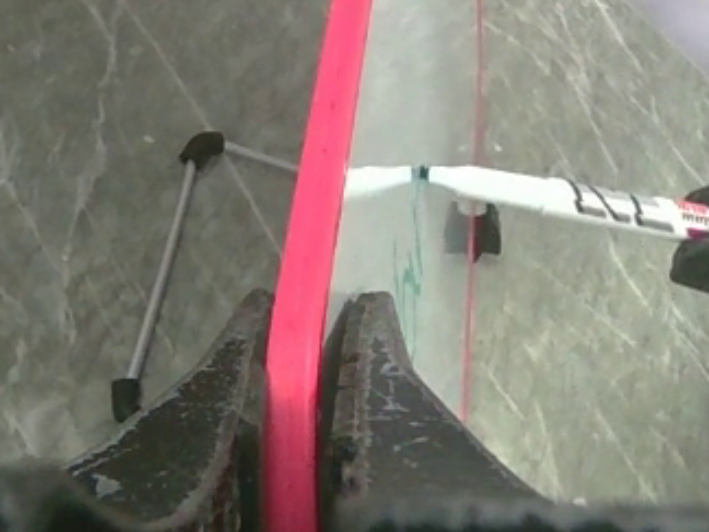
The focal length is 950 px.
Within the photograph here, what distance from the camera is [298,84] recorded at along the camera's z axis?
509 millimetres

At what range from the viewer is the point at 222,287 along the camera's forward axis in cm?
42.2

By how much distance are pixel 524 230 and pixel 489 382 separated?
0.353 ft

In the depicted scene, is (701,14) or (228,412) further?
(701,14)

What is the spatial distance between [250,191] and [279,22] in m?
0.122

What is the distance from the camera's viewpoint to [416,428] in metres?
0.090

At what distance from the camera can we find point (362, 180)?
13.6 centimetres

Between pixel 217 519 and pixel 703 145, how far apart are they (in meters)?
0.685

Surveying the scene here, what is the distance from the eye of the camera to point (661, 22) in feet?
2.637

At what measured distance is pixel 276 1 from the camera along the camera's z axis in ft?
1.740

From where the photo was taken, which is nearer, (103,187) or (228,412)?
(228,412)

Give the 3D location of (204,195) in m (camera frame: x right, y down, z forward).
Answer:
(-0.070, -0.033, 0.440)

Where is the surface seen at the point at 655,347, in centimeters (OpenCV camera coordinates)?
(17.4, 4.6, 54.9)

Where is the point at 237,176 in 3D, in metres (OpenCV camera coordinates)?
(-0.057, -0.044, 0.456)

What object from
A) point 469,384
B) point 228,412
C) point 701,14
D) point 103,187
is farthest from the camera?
point 701,14

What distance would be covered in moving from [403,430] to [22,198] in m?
0.338

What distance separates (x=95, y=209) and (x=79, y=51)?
0.087 metres

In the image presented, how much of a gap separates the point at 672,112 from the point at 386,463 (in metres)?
0.662

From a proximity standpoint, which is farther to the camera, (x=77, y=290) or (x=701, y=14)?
(x=701, y=14)

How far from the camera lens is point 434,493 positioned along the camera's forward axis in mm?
74

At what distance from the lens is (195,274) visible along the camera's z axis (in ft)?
1.372

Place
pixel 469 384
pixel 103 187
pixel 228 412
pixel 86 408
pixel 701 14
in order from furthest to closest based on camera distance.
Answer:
pixel 701 14 → pixel 469 384 → pixel 103 187 → pixel 86 408 → pixel 228 412

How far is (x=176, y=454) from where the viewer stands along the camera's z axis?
3.28 inches
